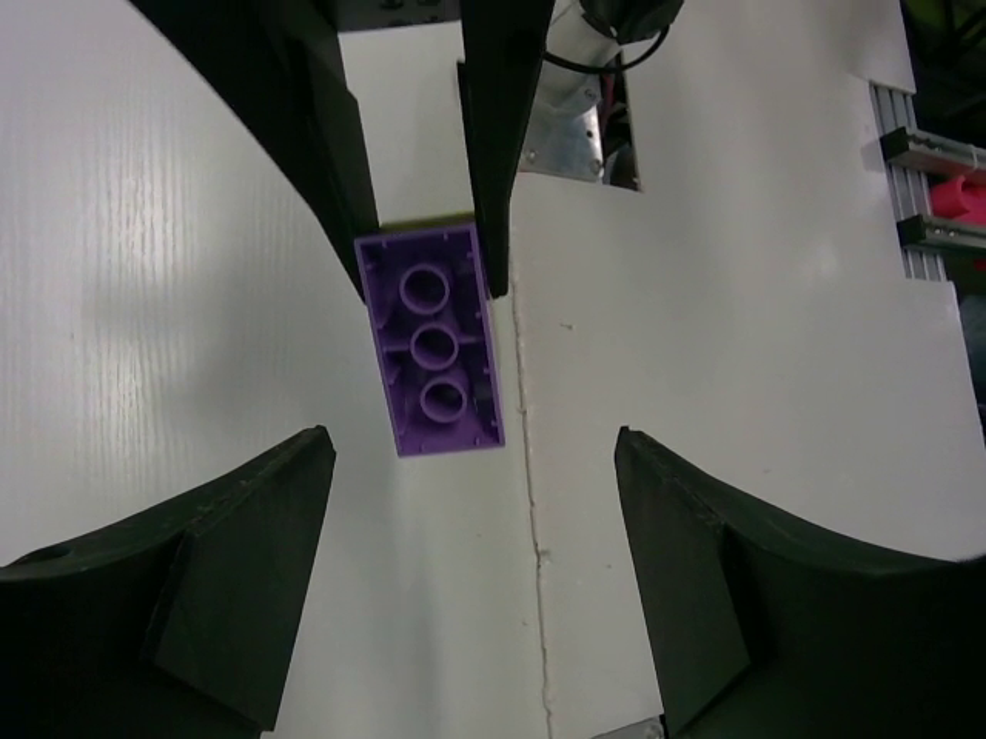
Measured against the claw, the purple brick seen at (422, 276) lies left.
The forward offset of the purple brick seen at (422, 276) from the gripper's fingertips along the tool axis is 5 cm.
